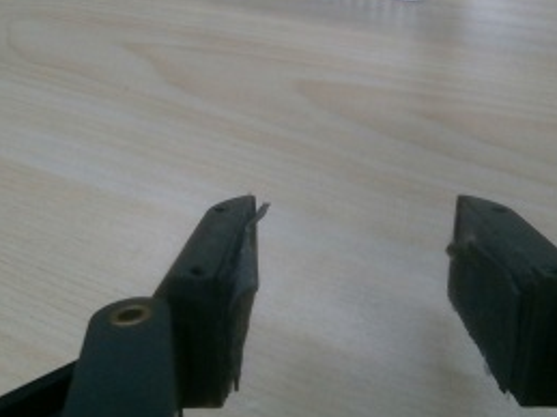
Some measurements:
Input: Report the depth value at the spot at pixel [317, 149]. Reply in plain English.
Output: Somewhere near 16.9 centimeters.
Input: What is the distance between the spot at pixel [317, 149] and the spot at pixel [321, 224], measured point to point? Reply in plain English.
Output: My estimate is 3.1 centimeters.
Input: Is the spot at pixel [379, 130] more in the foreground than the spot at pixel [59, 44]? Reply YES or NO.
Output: YES
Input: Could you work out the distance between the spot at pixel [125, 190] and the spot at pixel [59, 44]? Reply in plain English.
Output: roughly 10.1 centimeters
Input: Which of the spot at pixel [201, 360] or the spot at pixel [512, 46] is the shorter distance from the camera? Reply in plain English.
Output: The spot at pixel [201, 360] is nearer the lens.
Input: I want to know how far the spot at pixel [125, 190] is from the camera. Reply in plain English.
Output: Roughly 17.6 centimeters from the viewpoint.
